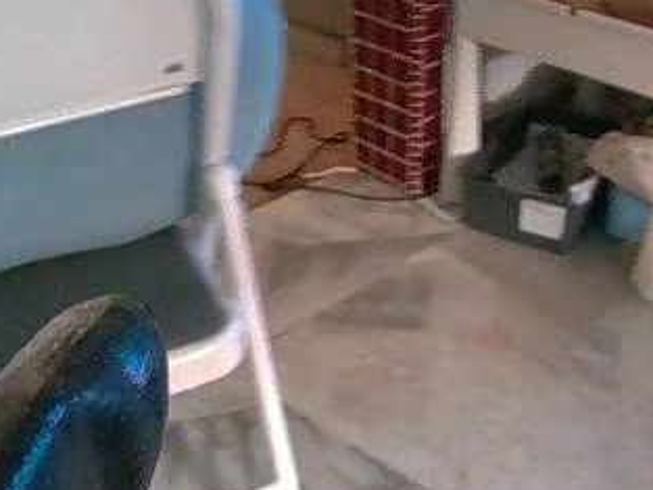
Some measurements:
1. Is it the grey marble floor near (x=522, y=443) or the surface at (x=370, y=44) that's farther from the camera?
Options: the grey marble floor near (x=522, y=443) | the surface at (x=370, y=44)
the surface at (x=370, y=44)
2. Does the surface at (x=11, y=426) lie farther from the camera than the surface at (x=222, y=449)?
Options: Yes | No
No
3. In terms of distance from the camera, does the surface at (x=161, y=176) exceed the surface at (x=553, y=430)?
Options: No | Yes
No
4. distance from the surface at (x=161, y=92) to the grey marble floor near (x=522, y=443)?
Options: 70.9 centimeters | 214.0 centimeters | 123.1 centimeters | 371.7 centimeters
70.9 centimeters
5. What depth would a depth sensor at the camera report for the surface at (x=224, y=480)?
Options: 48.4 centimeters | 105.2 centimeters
105.2 centimeters
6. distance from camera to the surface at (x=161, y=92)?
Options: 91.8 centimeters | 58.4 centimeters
58.4 centimeters
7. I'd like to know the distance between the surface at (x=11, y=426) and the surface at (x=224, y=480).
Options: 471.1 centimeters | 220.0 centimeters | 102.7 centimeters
102.7 centimeters
